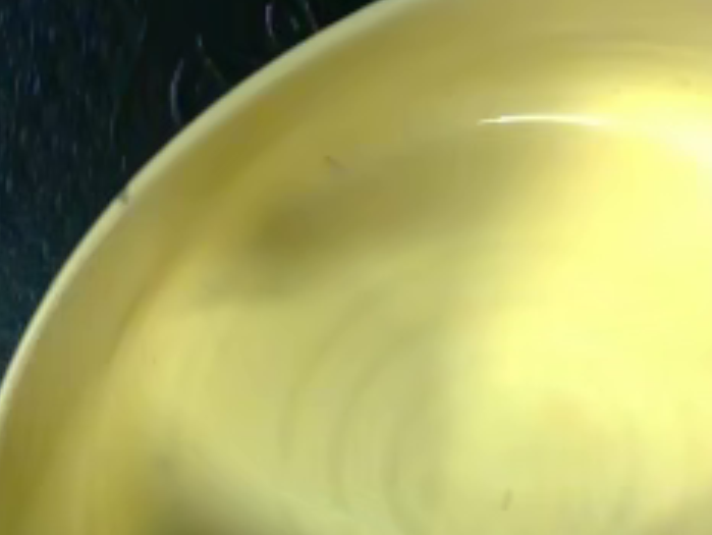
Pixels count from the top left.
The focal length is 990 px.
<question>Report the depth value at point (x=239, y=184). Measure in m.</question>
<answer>0.102 m</answer>
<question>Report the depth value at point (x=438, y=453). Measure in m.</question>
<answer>0.120 m</answer>
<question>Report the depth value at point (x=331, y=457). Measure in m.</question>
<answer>0.117 m</answer>
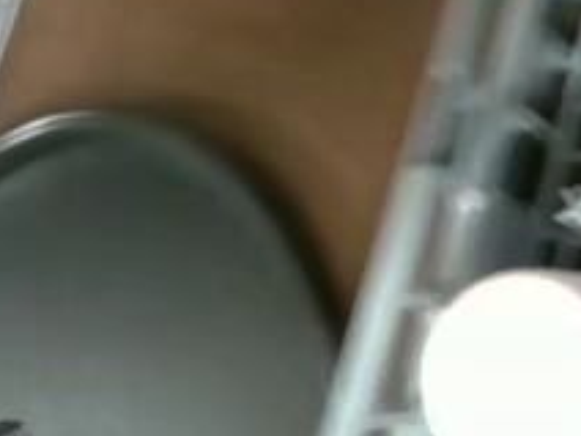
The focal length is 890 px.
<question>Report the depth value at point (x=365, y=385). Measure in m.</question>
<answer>0.272 m</answer>
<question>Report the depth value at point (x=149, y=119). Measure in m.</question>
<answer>0.498 m</answer>
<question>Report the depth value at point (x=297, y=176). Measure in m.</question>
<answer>0.432 m</answer>
